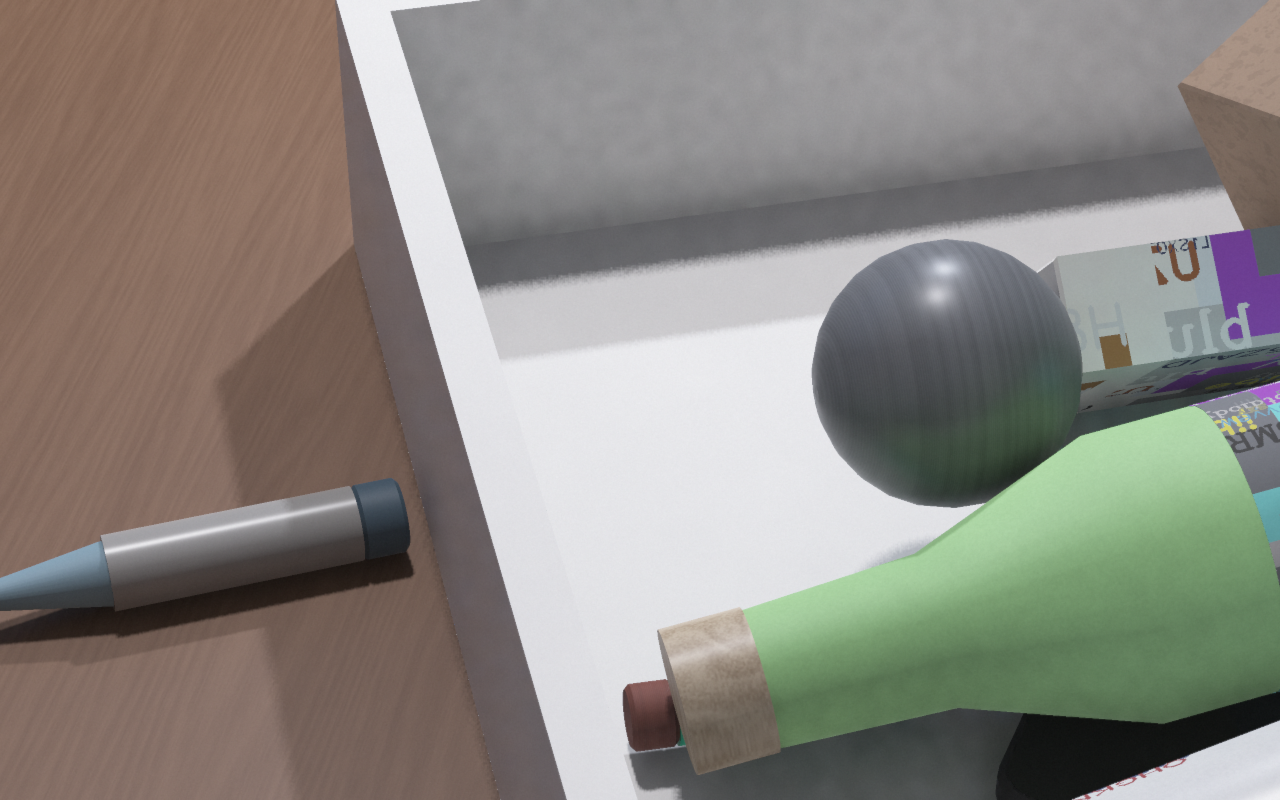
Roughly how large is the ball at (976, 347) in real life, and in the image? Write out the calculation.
Physical size ≈ 5.5 cm
Edges: (835, 448), (1054, 293)
Size in pixels = √((1054 − 835)² + (448 − 293)²) = 268 px
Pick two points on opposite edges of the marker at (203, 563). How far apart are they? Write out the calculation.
Physical size ≈ 1.7 cm
Edges: (194, 517), (209, 591)
Size in pixels = √((209 − 194)² + (591 − 517)²) = 76 px
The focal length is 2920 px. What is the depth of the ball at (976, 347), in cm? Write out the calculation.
Distance = focal length × physical size / size in pixels = 2920 × 5.5 / 268 = 59.9 cm
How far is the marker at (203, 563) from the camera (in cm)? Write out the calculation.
Distance = focal length × physical size / size in pixels = 2920 × 1.7 / 76 = 65.3 cm
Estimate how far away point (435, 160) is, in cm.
65.2
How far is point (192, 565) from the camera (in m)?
0.640
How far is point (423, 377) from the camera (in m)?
0.632
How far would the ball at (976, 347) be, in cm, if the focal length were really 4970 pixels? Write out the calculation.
Distance = focal length × physical size / size in pixels = 4970 × 5.5 / 268 = 102.0 cm
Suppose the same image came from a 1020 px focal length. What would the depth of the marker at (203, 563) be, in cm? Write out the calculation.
Distance = focal length × physical size / size in pixels = 1020 × 1.7 / 76 = 22.8 cm
